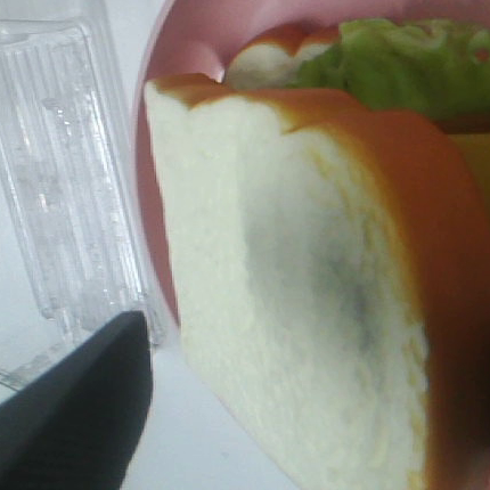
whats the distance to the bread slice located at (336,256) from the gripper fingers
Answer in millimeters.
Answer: ~31 millimeters
